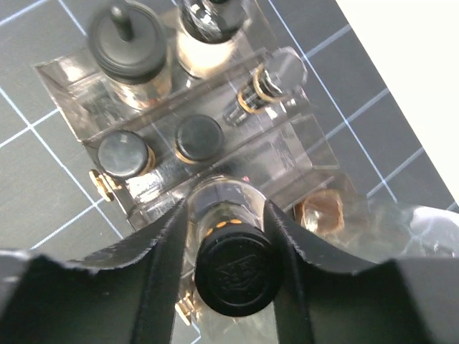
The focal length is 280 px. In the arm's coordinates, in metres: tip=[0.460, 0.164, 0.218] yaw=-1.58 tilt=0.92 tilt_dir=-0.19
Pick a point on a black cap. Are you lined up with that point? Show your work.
Black cap: pixel (235, 271)
Where the gripper would land if lowered straight down: (225, 205)
Error right in the picture ≈ -0.008 m (measured in the arm's xy plane; from this camera angle, the point appears right of the landing spot)
Error up in the picture ≈ -0.018 m
Picture right, in the arm's axes = (cos(yaw), sin(yaw)) = (cos(-1.58), sin(-1.58)) = (-0.009, -1.000)
Picture up, in the arm's axes = (-sin(yaw), cos(yaw)) = (1.000, -0.009)
Move = error right · picture right + error up · picture up = -0.008 · (-0.009, -1.000) + (-0.018) · (1.000, -0.009) = (-0.018, 0.008) m
New position = tip + move = (0.460, 0.164) + (-0.018, 0.008) = (0.442, 0.172) m
Distance to move = √((-0.018)² + 0.008²) = 0.01970 m
Lined up (within 0.02 m)? 0.01970 < 0.02, so yes
